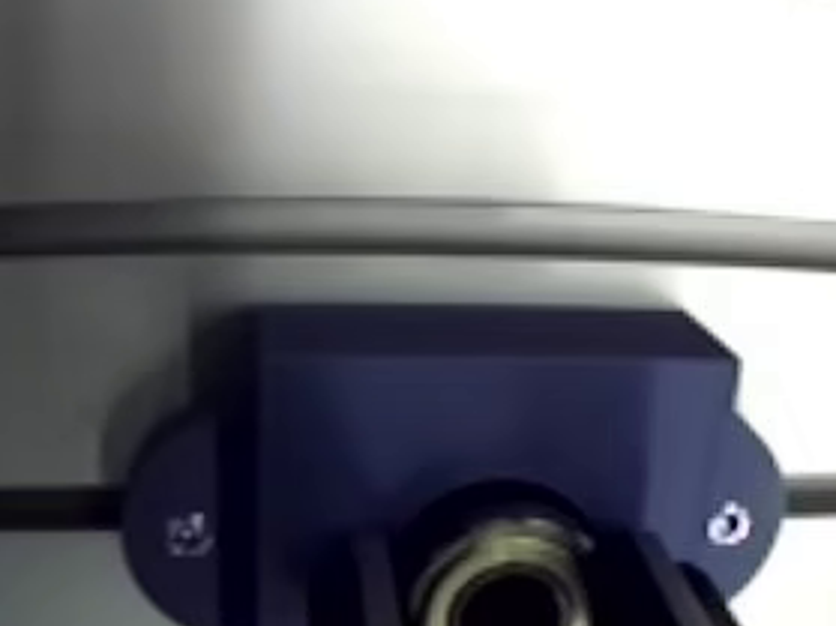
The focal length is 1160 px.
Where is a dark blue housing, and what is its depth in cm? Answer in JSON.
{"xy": [465, 417], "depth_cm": 17.1}
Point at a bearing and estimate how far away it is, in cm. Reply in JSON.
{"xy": [504, 624], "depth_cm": 17.8}
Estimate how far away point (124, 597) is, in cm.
20.8
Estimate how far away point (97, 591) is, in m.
0.207
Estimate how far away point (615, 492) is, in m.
0.179
